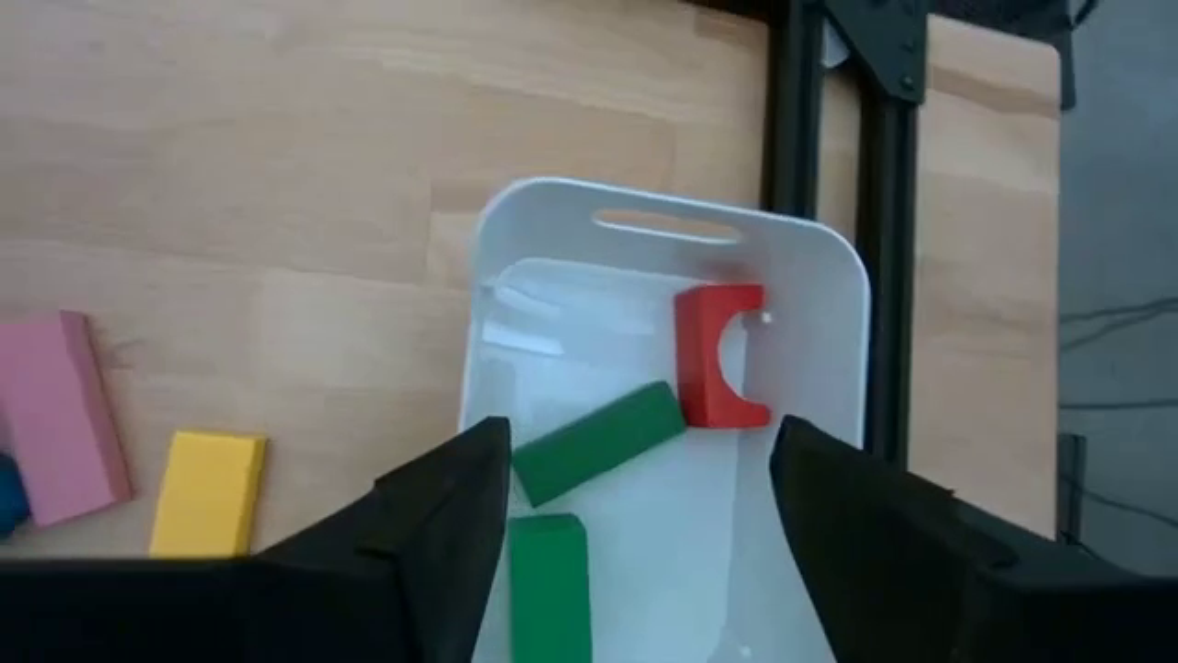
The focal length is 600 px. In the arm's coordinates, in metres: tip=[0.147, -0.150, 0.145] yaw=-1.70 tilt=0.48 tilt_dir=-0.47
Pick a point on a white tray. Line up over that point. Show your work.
White tray: pixel (827, 314)
Spot straight below the gripper: (554, 407)
Gap right in the image: about 0.098 m
Gap up in the image: about 0.037 m
Image right, in the arm's axes = (cos(yaw), sin(yaw)) = (cos(-1.70), sin(-1.70)) = (-0.129, -0.992)
Image up, in the arm's axes = (-sin(yaw), cos(yaw)) = (0.992, -0.129)
Move = gap right * image right + gap up * image up = 0.098 * (-0.129, -0.992) + 0.037 * (0.992, -0.129) = (0.024, -0.102) m
Target = tip + move = (0.147, -0.150) + (0.024, -0.102) = (0.171, -0.252) m
Length of the move = sqrt(0.024^2 + (-0.102)^2) = 0.105 m
Lined up already (within 0.02 m)? 0.105 >= 0.02, so no
